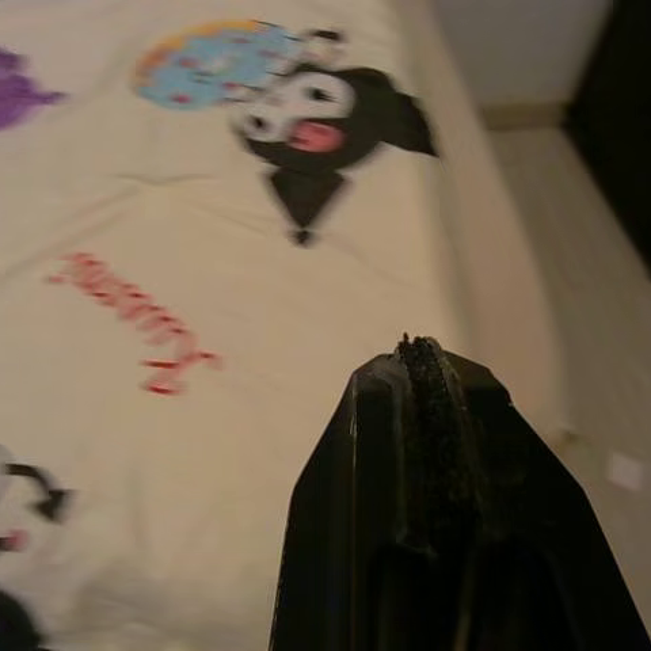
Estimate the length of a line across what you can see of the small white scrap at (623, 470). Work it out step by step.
Real span ≈ 5.4 cm
Endpoints: (608, 465), (642, 478)
Span in the image = sqrt((642 - 608)^2 + (478 - 465)^2) = 36 px
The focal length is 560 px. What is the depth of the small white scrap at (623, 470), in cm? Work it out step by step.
Distance from the camera = focal length * real span / span in the image = 560 * 5.4 / 36 = 84.0 cm
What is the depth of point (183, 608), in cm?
31.0
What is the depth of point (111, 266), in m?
0.397
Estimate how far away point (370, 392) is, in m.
0.082
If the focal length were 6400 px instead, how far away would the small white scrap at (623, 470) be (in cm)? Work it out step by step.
Distance from the camera = focal length * real span / span in the image = 6400 * 5.4 / 36 = 960.0 cm
